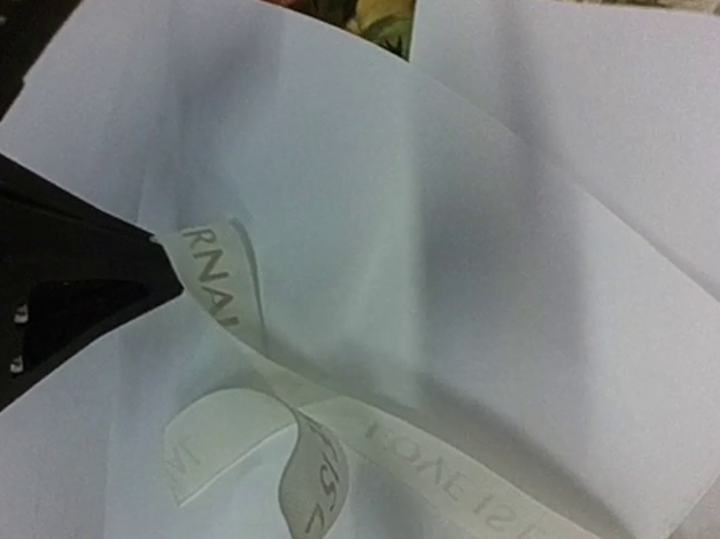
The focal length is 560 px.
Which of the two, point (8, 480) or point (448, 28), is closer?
point (448, 28)

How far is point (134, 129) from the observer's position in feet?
1.07

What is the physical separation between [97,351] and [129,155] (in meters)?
0.12

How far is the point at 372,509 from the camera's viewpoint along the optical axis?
6.65 inches

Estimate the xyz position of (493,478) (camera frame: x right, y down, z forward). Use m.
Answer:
(0.042, 0.063, 0.159)

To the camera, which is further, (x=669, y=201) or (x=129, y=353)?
(x=129, y=353)

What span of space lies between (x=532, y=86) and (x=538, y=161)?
1.46 inches

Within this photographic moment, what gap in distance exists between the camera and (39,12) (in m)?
0.08

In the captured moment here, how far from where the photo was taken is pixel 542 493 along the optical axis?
6.10 inches

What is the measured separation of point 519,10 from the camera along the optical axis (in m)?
0.20

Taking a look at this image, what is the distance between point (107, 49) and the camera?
0.37 meters

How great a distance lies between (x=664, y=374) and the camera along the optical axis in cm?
14.6

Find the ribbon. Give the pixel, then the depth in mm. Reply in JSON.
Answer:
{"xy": [492, 485], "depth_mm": 159}

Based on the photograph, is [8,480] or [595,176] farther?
[8,480]

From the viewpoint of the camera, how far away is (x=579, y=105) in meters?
0.19

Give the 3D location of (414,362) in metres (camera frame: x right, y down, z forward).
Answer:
(0.018, 0.029, 0.174)

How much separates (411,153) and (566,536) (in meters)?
0.14

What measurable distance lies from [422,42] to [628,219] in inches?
4.00
